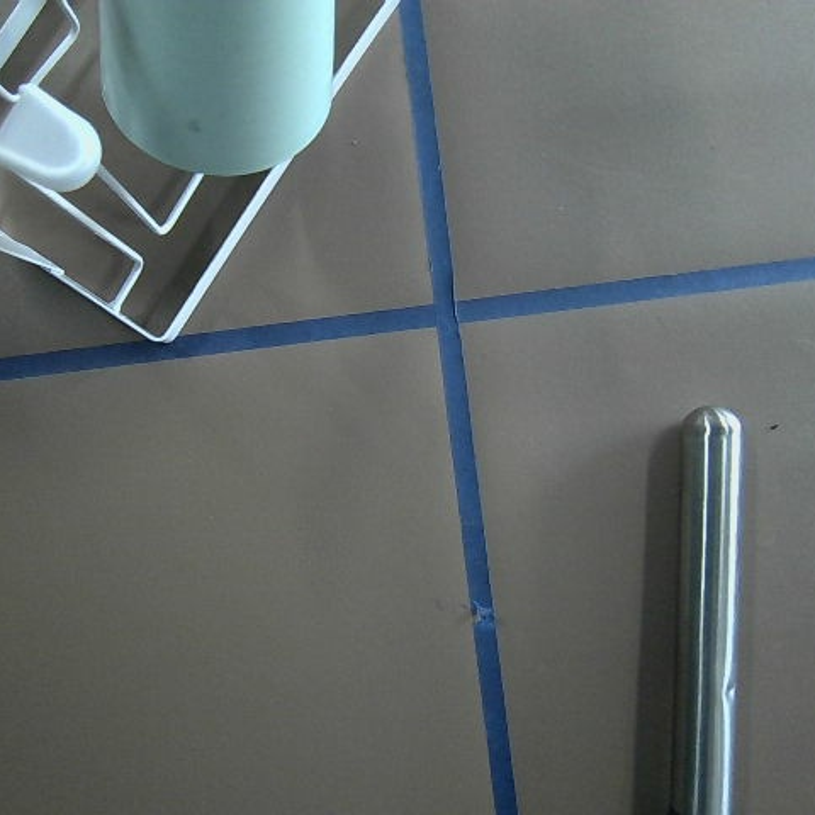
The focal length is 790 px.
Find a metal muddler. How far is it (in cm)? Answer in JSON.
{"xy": [703, 657], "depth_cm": 33.6}
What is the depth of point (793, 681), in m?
0.348
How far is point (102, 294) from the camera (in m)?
0.343
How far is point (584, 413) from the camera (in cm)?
34.5
